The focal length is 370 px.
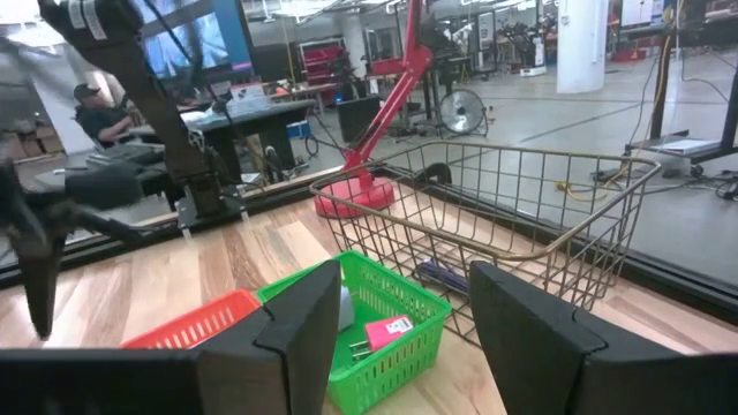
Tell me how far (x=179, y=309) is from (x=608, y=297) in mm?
473

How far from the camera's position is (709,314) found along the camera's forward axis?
318 millimetres

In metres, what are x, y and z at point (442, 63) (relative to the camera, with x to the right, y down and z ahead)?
(0.906, -1.843, 4.704)

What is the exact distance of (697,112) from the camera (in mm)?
3171

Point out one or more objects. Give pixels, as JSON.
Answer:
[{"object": "wire basket", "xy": [506, 225]}]

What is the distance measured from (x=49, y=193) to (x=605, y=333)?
31.6 cm

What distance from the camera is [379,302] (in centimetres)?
38.1

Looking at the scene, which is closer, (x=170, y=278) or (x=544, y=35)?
(x=170, y=278)

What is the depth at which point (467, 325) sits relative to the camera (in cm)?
35.5

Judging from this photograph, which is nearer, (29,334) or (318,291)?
(318,291)

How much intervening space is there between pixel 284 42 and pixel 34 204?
4645 millimetres

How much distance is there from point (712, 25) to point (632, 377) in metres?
3.259

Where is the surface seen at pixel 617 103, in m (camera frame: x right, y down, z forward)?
(2.698, -1.172, 4.056)

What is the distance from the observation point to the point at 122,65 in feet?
1.586

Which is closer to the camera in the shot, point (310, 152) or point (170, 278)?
point (170, 278)

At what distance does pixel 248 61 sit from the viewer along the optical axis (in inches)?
39.76

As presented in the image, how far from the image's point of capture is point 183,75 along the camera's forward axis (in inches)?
45.54

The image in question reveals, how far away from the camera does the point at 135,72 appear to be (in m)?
0.499
